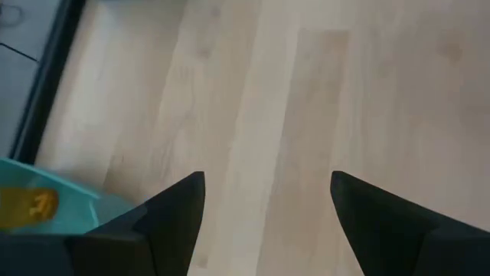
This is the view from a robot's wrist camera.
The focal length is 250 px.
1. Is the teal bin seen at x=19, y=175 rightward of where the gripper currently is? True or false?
False.
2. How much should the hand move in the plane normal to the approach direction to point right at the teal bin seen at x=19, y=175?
Left 266 millimeters, then down 76 millimeters.
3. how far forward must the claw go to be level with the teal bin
148 millimeters.
